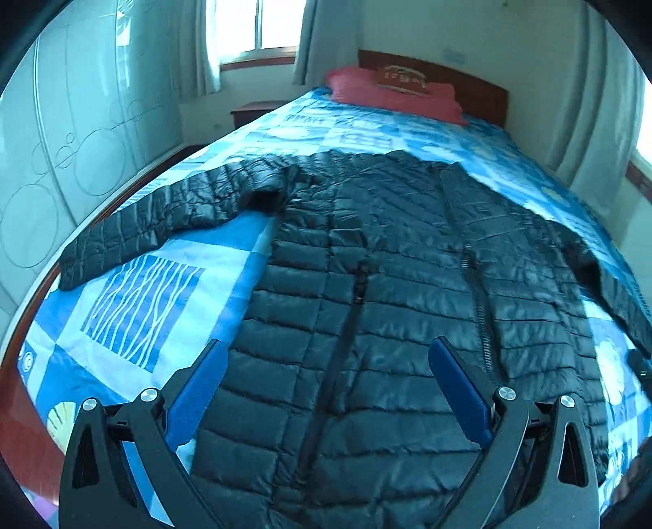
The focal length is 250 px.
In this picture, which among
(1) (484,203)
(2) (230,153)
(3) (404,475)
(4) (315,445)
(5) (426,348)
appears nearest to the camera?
(3) (404,475)

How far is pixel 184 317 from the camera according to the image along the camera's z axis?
0.230 meters

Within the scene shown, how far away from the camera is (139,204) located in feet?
1.129

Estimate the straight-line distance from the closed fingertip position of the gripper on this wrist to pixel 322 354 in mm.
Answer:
79

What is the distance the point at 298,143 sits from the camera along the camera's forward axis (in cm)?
61.4

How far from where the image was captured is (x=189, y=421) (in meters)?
0.065

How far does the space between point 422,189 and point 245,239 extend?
325 mm

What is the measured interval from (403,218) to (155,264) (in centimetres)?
35.2

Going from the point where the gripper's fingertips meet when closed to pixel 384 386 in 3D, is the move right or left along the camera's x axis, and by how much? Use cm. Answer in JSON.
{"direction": "right", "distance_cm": 4.4}

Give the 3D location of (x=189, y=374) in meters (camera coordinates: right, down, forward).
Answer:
(-0.051, 0.038, 0.076)

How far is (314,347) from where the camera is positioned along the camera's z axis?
8.12 inches

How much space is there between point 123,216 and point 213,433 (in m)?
0.393

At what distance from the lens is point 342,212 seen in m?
0.322

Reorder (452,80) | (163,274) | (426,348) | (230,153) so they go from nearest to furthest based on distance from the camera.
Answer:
(426,348) < (163,274) < (230,153) < (452,80)

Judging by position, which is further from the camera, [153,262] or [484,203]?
[484,203]

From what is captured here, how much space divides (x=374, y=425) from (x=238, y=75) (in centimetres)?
227.6

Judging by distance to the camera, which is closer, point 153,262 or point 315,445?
point 315,445

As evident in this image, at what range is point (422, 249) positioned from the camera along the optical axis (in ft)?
0.962

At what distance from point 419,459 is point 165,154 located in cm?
253.7

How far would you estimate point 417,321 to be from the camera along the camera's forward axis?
0.740 feet

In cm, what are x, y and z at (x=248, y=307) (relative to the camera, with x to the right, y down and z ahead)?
(-7.8, 3.4, 23.3)

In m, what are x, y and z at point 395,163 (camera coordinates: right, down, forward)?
(0.143, -0.231, 0.481)

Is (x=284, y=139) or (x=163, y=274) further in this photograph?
(x=284, y=139)

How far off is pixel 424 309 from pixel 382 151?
518 mm

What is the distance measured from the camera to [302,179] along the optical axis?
384mm

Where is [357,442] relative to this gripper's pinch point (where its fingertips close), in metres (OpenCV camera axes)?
(0.020, 0.078, 0.007)

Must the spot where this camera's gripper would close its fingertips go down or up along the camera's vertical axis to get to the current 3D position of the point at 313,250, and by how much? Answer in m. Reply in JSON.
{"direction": "up", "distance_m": 0.060}
